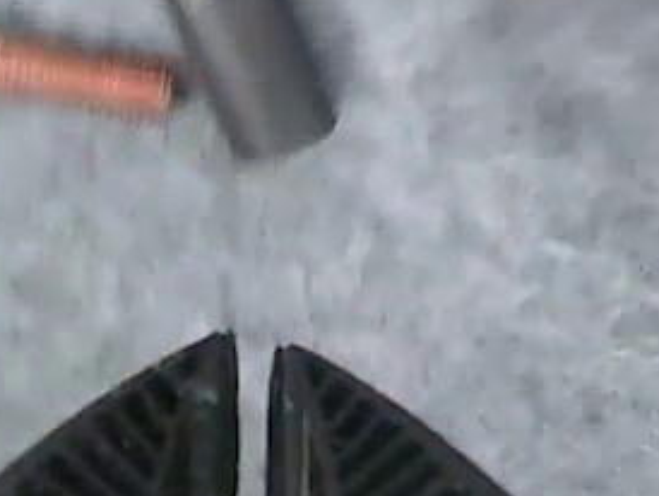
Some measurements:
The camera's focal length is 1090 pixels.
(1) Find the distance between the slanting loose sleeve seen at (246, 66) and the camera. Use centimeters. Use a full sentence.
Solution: Seen from the camera, the slanting loose sleeve seen at (246, 66) lies at a depth of 16.1 centimeters.
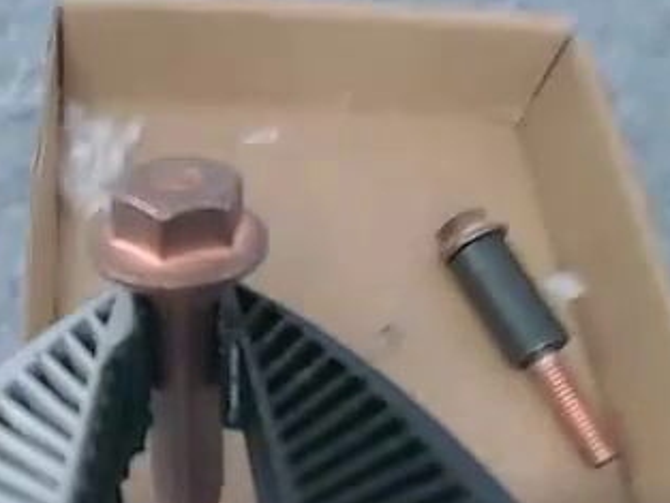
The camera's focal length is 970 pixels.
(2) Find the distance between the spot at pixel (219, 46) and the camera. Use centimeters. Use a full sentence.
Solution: Seen from the camera, the spot at pixel (219, 46) lies at a depth of 30.1 centimeters.
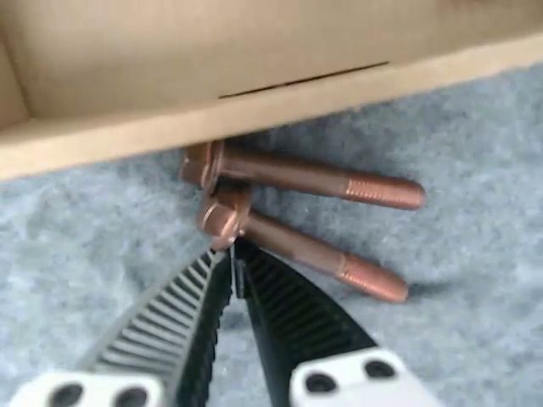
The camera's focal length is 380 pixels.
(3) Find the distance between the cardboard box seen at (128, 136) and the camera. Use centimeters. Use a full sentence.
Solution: Seen from the camera, the cardboard box seen at (128, 136) lies at a depth of 8.3 centimeters.
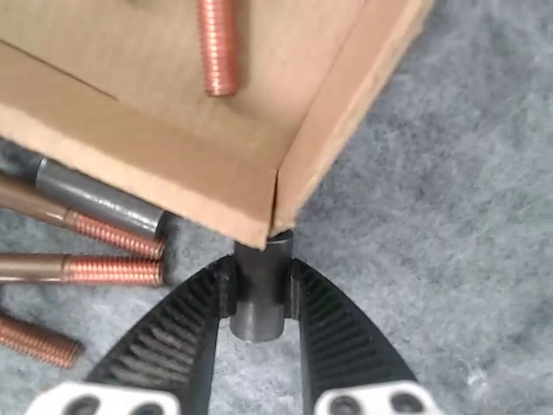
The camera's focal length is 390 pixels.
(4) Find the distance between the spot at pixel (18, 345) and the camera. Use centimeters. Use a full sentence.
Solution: Seen from the camera, the spot at pixel (18, 345) lies at a depth of 14.0 centimeters.
